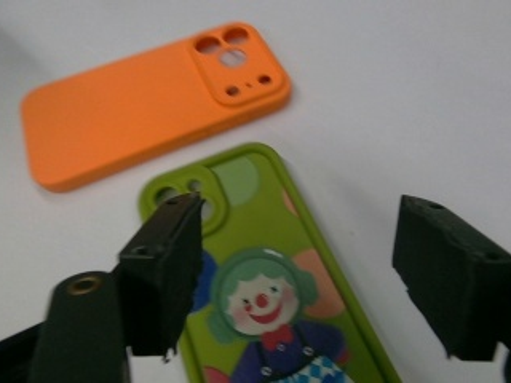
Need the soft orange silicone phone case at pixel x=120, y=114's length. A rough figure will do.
Around 6 inches long.
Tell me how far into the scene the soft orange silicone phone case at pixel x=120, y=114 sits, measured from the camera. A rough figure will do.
It's 8 inches away.
